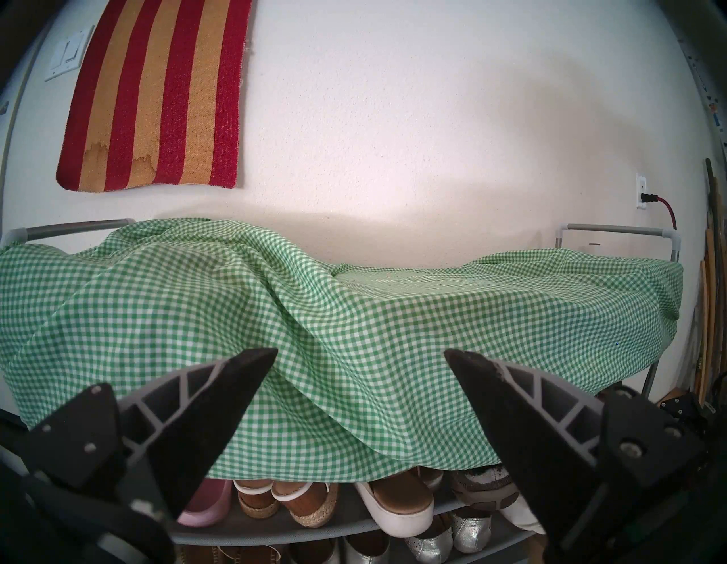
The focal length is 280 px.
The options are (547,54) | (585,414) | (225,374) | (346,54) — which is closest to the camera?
(585,414)

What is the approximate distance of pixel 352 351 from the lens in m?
0.201

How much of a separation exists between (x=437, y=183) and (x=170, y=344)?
0.529 metres

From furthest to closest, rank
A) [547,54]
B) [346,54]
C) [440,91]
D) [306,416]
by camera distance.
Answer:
[547,54] → [440,91] → [346,54] → [306,416]

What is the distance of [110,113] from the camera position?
0.388m

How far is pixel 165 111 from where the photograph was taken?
1.365 feet

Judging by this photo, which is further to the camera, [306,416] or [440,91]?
[440,91]

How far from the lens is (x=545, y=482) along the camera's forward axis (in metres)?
0.058

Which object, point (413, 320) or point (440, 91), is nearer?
point (413, 320)

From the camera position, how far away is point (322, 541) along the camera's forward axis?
0.345 meters

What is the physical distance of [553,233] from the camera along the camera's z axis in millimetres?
632

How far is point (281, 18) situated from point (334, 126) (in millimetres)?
241

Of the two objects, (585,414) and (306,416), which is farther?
(306,416)

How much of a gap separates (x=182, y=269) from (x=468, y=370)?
21.1 centimetres

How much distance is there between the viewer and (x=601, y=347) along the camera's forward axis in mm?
235

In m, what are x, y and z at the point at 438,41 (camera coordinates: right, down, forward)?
(0.161, -0.499, 0.502)

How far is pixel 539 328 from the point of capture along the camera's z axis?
218mm

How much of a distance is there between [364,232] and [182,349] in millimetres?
407

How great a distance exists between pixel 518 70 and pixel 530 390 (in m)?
0.770

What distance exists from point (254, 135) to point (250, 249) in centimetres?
30.7

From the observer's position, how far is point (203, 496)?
0.274 m

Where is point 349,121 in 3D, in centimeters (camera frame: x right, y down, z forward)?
(-2.1, -29.4, 49.3)

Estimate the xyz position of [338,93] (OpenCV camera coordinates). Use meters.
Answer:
(-0.042, -0.346, 0.481)
